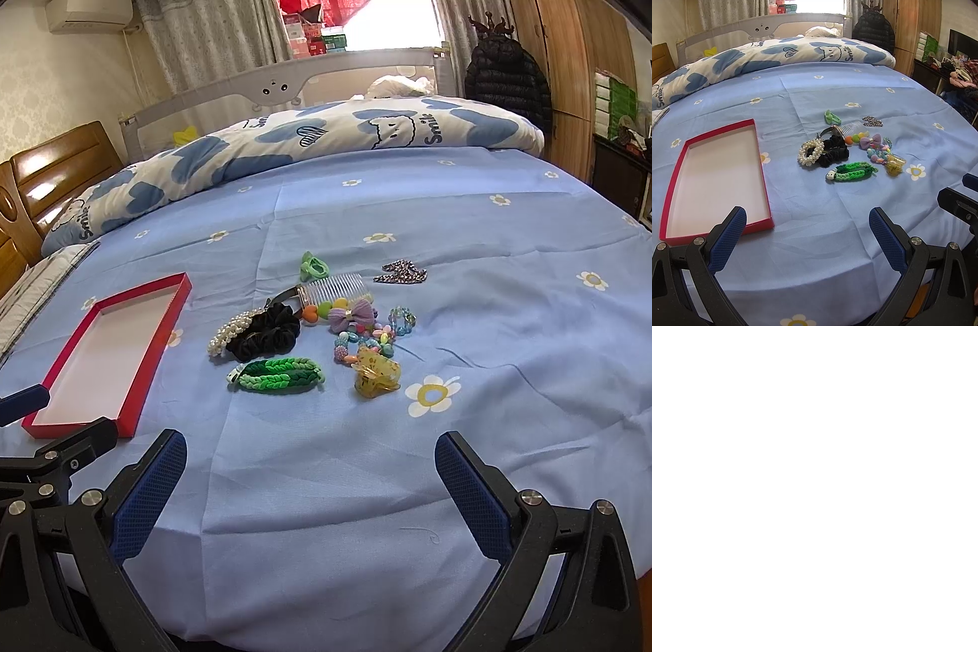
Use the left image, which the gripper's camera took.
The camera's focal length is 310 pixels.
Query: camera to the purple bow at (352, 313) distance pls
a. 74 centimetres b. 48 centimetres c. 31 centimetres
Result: c
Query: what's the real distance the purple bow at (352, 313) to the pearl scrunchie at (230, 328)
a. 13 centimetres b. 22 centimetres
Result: a
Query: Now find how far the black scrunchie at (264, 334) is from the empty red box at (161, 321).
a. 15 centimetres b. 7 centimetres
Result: a
